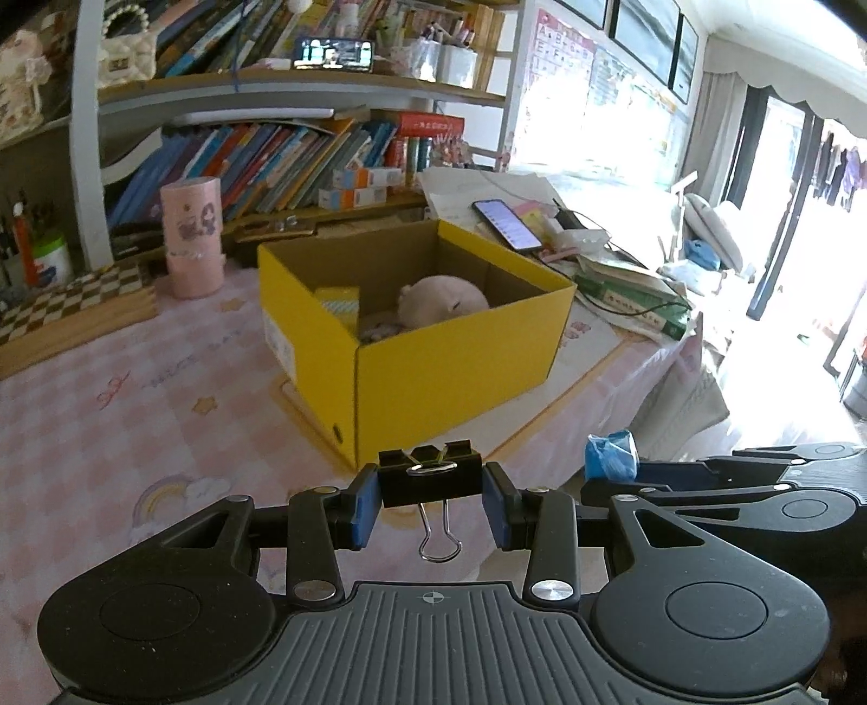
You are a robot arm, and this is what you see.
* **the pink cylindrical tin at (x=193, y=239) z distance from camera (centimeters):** 45.2
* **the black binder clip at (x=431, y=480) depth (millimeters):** 141
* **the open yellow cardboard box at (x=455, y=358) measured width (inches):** 11.5
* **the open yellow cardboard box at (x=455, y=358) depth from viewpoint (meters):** 0.306
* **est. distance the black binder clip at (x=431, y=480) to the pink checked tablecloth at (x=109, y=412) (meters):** 0.365
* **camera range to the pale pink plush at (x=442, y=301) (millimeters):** 363
